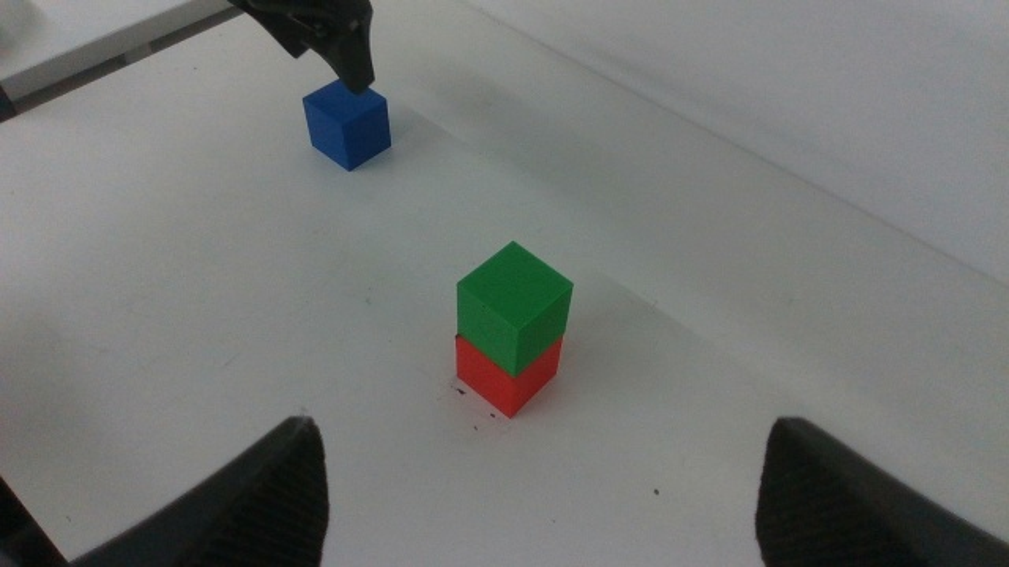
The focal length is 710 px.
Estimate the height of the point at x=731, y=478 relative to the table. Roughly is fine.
0 millimetres
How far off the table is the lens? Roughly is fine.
432 millimetres
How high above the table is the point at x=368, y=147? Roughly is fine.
16 millimetres
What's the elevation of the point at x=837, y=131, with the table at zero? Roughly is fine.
71 millimetres
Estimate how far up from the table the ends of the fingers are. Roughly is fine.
321 millimetres
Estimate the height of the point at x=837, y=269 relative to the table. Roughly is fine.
0 millimetres
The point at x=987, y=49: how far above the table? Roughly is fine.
180 millimetres
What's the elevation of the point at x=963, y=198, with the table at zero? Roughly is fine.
64 millimetres
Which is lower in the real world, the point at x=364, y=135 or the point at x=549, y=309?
The point at x=364, y=135
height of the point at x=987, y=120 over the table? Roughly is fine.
132 millimetres
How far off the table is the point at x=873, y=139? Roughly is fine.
77 millimetres
